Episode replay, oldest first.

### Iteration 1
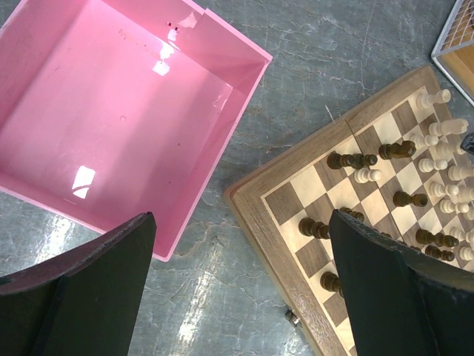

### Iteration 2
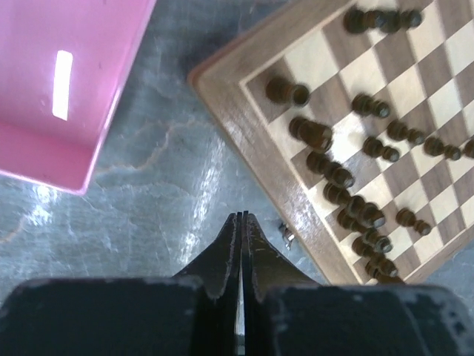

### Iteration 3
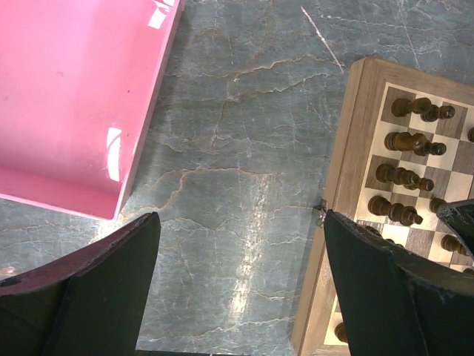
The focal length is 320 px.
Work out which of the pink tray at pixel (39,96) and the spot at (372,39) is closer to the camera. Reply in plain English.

The pink tray at pixel (39,96).

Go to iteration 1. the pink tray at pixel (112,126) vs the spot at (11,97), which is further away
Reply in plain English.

The pink tray at pixel (112,126) lies farther out.

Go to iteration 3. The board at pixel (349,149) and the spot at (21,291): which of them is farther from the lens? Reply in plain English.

The board at pixel (349,149) is more distant.

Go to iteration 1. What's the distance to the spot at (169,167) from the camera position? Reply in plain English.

Roughly 0.283 m.

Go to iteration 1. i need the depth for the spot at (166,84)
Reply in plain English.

Close to 0.283 m.

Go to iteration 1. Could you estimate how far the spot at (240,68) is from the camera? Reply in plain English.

Roughly 0.269 m.

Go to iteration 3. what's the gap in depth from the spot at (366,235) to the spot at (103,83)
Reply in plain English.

My estimate is 0.145 m.

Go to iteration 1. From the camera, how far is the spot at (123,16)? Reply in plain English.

0.272 m or so.

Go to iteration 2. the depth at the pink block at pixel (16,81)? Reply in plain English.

Around 0.177 m.

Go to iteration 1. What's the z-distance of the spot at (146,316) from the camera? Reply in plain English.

About 0.279 m.

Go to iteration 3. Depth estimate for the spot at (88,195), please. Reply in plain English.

Somewhere near 0.241 m.

